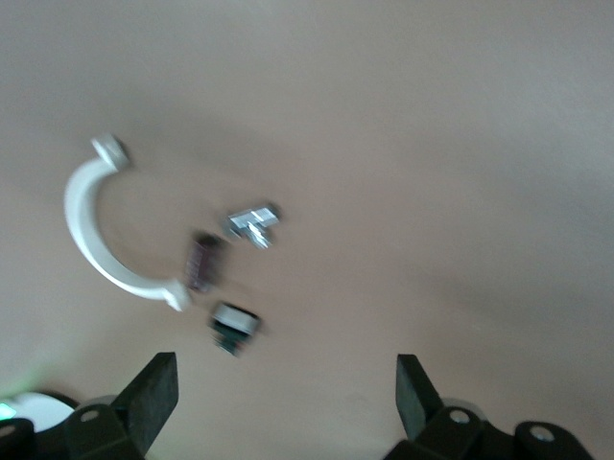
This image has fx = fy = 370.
Out of pixel <202, 290> and pixel <318, 81>, closest to the camera is pixel <318, 81>.
Out of pixel <22, 332> and pixel <209, 159>, closest to the camera is pixel <209, 159>.
Out of pixel <80, 165> and pixel <379, 138>, closest to the camera is pixel <379, 138>.
As the crow flies, pixel <411, 327> to pixel <379, 138> is 8 inches.
Pixel <202, 290> and pixel <209, 159> sit about 6 inches from each other.
